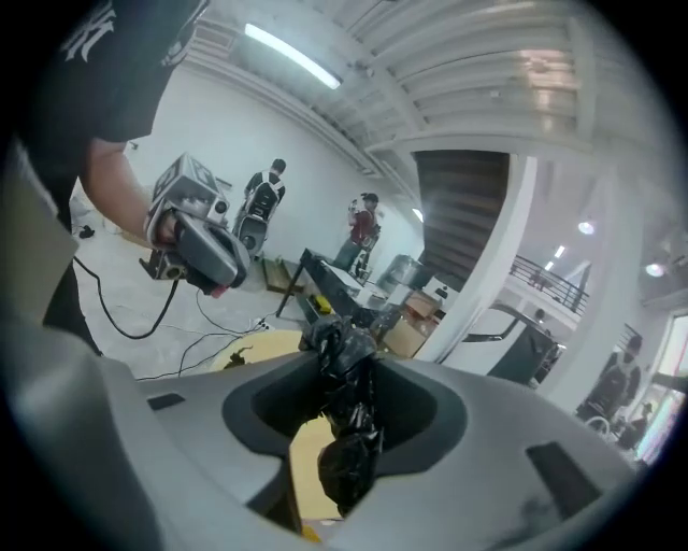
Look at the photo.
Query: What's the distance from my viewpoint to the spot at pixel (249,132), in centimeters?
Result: I'd estimate 185.9 cm.
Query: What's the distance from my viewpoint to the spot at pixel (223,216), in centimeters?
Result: I'd estimate 19.1 cm.
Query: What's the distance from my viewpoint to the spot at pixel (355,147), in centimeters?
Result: I'd estimate 232.1 cm.
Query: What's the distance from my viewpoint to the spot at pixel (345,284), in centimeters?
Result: I'd estimate 114.4 cm.
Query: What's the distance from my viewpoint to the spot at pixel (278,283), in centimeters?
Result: I'd estimate 232.8 cm.
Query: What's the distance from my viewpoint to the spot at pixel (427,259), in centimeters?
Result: I'd estimate 314.6 cm.
